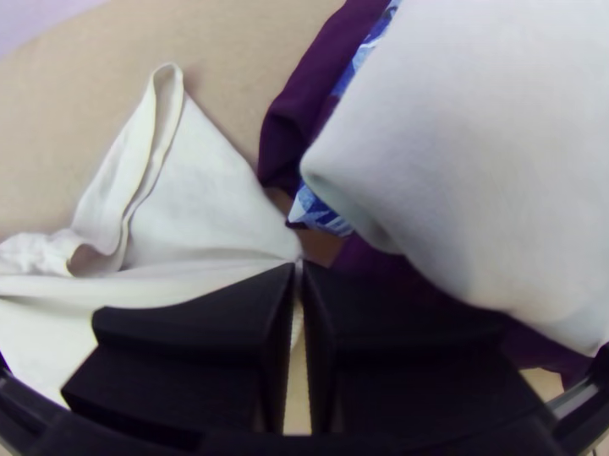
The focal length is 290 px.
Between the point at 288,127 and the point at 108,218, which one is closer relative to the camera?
the point at 288,127

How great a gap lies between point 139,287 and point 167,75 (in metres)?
0.133

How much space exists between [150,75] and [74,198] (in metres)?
0.101

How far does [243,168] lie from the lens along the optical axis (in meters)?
0.147

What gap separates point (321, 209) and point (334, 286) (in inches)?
1.77

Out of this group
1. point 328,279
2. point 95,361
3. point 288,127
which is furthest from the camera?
point 288,127

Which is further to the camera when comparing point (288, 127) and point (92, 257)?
point (92, 257)

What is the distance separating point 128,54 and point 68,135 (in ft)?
0.253

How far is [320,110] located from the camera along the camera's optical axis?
11.1 cm

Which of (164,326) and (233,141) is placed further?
(233,141)

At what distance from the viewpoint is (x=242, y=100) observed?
0.168m

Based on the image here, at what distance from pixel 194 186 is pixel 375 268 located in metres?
0.104

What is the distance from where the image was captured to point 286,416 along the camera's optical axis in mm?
152

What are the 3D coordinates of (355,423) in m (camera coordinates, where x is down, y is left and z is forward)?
(0.026, -0.007, 0.031)

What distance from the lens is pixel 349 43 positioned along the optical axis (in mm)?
115

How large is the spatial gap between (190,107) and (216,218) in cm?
6.9

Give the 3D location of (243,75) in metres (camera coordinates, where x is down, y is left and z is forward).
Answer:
(-0.100, 0.041, 0.169)

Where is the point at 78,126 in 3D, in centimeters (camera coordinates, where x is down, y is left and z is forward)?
(-6.8, 16.4, 15.2)

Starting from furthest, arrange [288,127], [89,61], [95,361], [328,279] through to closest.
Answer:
1. [89,61]
2. [288,127]
3. [328,279]
4. [95,361]

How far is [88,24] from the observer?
15.9cm

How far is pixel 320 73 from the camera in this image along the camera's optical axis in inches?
4.46

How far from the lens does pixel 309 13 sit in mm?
181

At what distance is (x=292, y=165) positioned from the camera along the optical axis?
13.3cm
